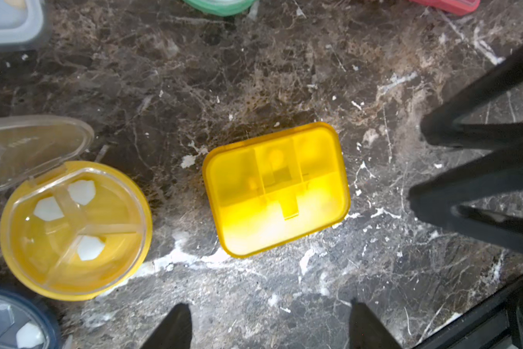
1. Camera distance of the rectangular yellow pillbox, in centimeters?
Roughly 17.5cm.
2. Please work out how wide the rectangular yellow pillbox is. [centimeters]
Roughly 9.6cm.
